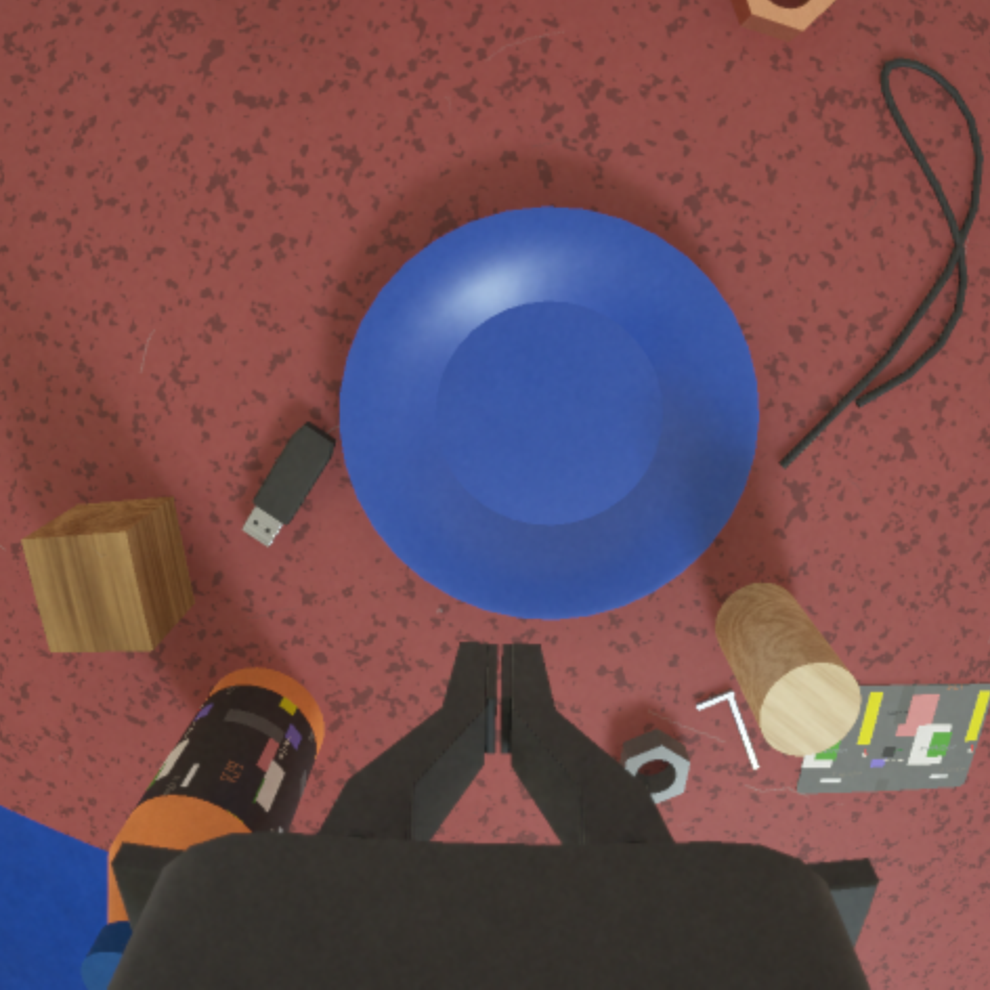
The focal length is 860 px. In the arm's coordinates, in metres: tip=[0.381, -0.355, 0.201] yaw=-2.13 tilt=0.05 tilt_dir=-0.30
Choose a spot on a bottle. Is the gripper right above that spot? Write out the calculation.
Bottle: pixel (219, 783)
Spot straight below the gripper: (507, 501)
Gap right in the picture: about -0.089 m
Gap up in the picture: about -0.075 m
Picture right, in the arm's axes = (cos(yaw), sin(yaw)) = (cos(-2.13), sin(-2.13)) = (-0.531, -0.848)
Picture up, in the arm's axes = (-sin(yaw), cos(yaw)) = (0.848, -0.531)
Move = gap right * picture right + gap up * picture up = -0.089 * (-0.531, -0.848) + (-0.075) * (0.848, -0.531) = (-0.016, 0.115) m
New position = tip + move = (0.381, -0.355) + (-0.016, 0.115) = (0.365, -0.240) m
Length of the move = sqrt((-0.016)^2 + 0.115^2) = 0.116 m
Lined up (within 0.02 m)? 0.116 >= 0.02, so no
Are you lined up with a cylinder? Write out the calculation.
Cylinder: pixel (787, 670)
Spot straight below the gripper: (507, 501)
Gap right in the picture: about 0.088 m
Gap up in the picture: about -0.033 m
Picture right, in the arm's axes = (cos(yaw), sin(yaw)) = (cos(-2.13), sin(-2.13)) = (-0.531, -0.848)
Picture up, in the arm's axes = (-sin(yaw), cos(yaw)) = (0.848, -0.531)
Move = gap right * picture right + gap up * picture up = 0.088 * (-0.531, -0.848) + (-0.033) * (0.848, -0.531) = (-0.075, -0.057) m
New position = tip + move = (0.381, -0.355) + (-0.075, -0.057) = (0.306, -0.412) m
Length of the move = sqrt((-0.075)^2 + (-0.057)^2) = 0.094 m
Lined up (within 0.02 m)? 0.094 >= 0.02, so no
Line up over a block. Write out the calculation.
Block: pixel (110, 575)
Spot straight below the gripper: (507, 501)
Gap right in the picture: about -0.135 m
Gap up in the picture: about -0.020 m
Picture right, in the arm's axes = (cos(yaw), sin(yaw)) = (cos(-2.13), sin(-2.13)) = (-0.531, -0.848)
Picture up, in the arm's axes = (-sin(yaw), cos(yaw)) = (0.848, -0.531)
Move = gap right * picture right + gap up * picture up = -0.135 * (-0.531, -0.848) + (-0.020) * (0.848, -0.531) = (0.055, 0.125) m
New position = tip + move = (0.381, -0.355) + (0.055, 0.125) = (0.436, -0.230) m
Length of the move = sqrt(0.055^2 + 0.125^2) = 0.137 m
Lined up already (within 0.02 m)? 0.137 >= 0.02, so no
